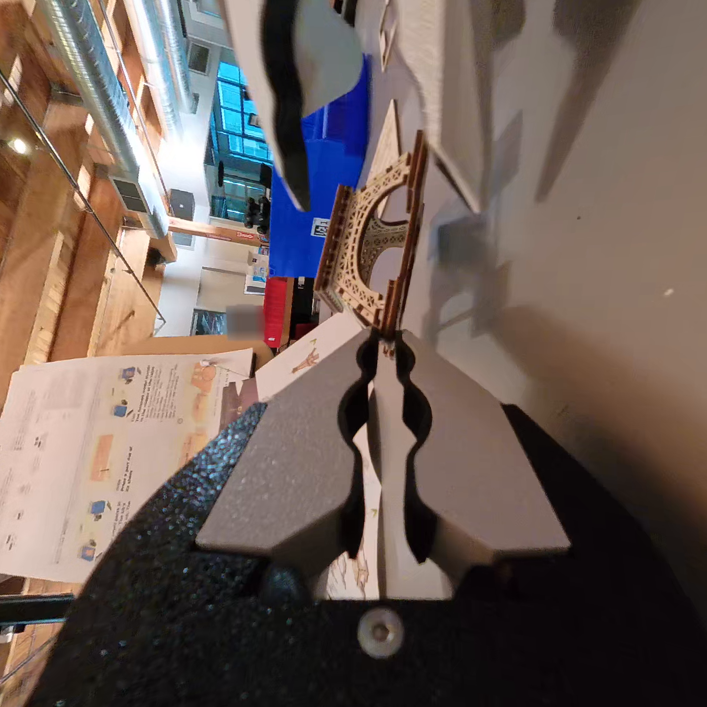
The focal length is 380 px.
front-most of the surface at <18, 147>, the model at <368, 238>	the model at <368, 238>
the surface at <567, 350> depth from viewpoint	10.6 centimetres
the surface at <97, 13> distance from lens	476.2 centimetres
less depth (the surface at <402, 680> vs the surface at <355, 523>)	the surface at <402, 680>
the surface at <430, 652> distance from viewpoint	4.6 centimetres
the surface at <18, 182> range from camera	437.4 centimetres
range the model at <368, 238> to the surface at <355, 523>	12.4 centimetres
